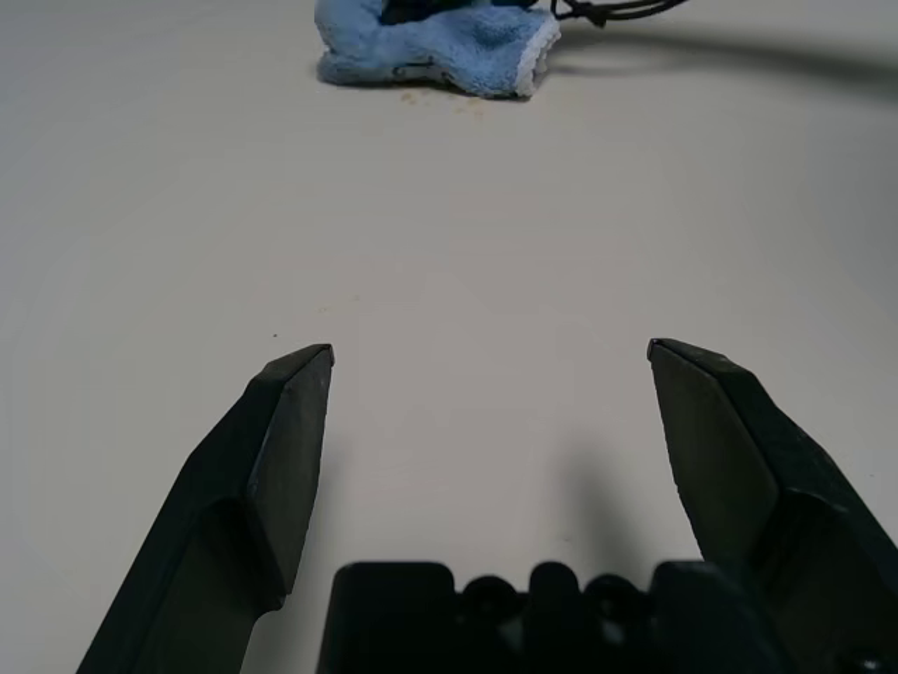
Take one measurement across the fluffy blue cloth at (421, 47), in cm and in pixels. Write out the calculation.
Physical size ≈ 14.6 cm
Opposite edges: (326, 45), (546, 51)
Apparent size = sqrt((546 - 326)^2 + (51 - 45)^2) = 220 px
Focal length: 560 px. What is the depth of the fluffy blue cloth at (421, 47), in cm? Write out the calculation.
Depth = focal length * physical size / apparent size = 560 * 14.6 / 220 = 37.2 cm
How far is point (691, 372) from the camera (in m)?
0.10
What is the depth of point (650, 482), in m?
0.17
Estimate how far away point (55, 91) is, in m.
0.40
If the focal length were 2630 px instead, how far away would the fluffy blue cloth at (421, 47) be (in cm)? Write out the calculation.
Depth = focal length * physical size / apparent size = 2630 * 14.6 / 220 = 174.5 cm
